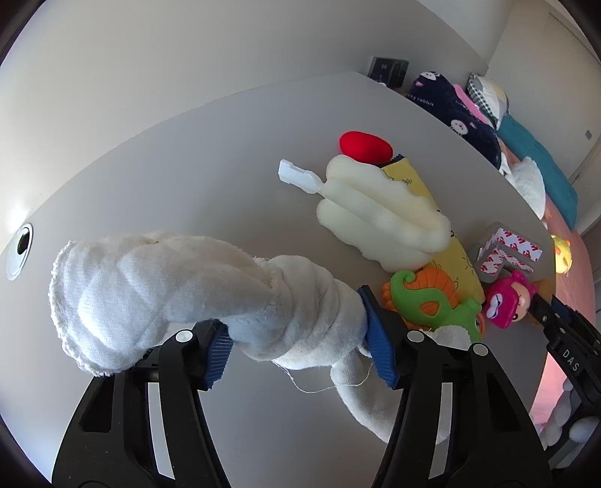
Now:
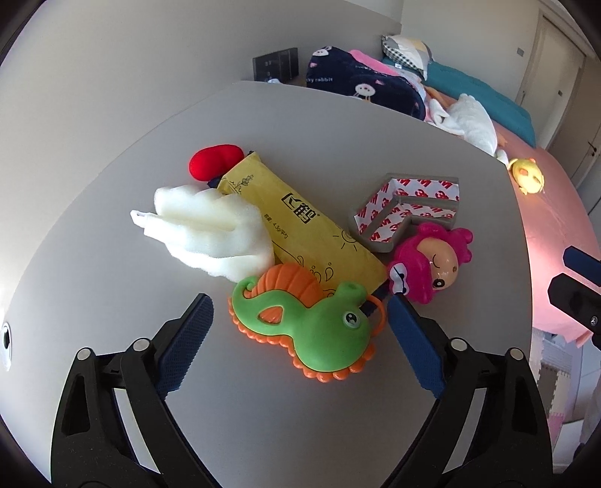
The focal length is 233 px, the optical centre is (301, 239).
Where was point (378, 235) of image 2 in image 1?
[485, 268]
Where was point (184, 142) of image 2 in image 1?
[315, 111]
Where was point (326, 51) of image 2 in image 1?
[434, 77]
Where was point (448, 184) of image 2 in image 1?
[535, 248]
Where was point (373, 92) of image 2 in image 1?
[465, 132]
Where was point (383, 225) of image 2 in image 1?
[488, 261]
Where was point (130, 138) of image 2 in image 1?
[250, 83]
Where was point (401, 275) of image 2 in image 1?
[498, 302]
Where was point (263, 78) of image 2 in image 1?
[375, 78]
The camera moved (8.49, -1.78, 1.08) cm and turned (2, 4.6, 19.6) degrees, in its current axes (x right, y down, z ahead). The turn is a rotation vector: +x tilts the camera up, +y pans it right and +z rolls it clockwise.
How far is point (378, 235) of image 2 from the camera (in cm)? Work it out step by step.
Match in image 1: (485, 268)
Lens distortion: too large to triangulate
Depth by eye ≈ 13.7 cm
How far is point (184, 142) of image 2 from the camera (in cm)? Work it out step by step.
Match in image 1: (315, 111)
Lens distortion: too large to triangulate
Depth by eye ≈ 22.7 cm
